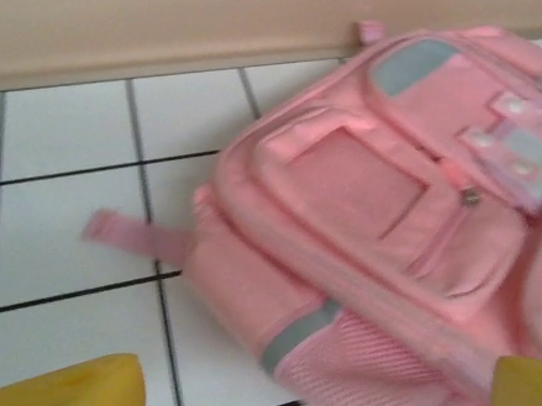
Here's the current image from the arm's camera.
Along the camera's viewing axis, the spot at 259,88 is 44 centimetres out.
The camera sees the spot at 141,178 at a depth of 37 centimetres.
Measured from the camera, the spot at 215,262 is 27 centimetres away.
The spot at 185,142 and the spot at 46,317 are 16 centimetres apart.
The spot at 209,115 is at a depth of 42 centimetres.
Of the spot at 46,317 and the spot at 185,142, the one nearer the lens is the spot at 46,317.
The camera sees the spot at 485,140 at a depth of 34 centimetres.
